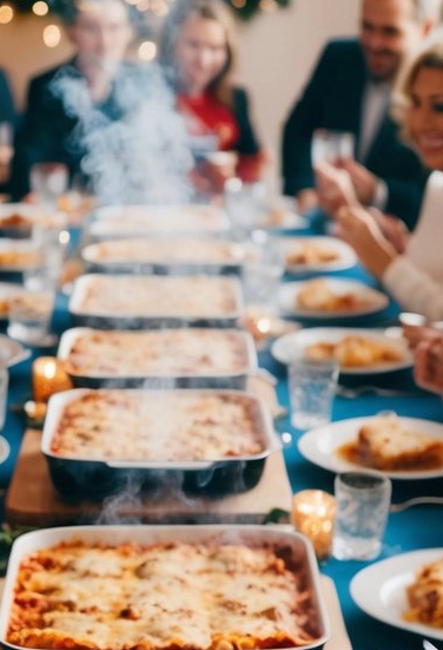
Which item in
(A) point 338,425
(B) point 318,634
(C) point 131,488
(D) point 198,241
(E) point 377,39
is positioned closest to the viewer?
(B) point 318,634

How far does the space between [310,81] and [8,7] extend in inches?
83.9

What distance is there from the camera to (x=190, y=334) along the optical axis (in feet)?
10.7

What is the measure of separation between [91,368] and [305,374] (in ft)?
1.51

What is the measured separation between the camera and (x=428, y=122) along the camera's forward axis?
12.5 feet

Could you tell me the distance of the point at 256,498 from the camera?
242 centimetres

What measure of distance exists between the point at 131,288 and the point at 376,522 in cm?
166

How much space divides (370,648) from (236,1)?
6016mm

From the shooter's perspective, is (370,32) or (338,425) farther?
(370,32)

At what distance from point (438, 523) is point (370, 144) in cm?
370

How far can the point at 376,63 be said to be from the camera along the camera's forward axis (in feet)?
18.0

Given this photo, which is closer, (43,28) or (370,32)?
(370,32)

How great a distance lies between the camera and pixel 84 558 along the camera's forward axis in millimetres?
2047

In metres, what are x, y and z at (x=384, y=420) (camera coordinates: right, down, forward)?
(0.32, 0.19, 2.77)

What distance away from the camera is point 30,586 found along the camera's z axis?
1959 millimetres

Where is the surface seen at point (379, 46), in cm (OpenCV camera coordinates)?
(59, -103, 541)

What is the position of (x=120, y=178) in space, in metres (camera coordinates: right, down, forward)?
(-0.43, -0.61, 5.99)

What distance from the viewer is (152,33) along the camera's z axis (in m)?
7.48

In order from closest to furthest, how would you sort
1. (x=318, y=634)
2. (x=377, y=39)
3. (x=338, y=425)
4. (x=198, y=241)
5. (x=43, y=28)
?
(x=318, y=634)
(x=338, y=425)
(x=198, y=241)
(x=377, y=39)
(x=43, y=28)

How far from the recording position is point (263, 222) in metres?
5.09

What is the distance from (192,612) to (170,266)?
2202mm

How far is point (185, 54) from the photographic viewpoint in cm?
622

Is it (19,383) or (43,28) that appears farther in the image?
(43,28)
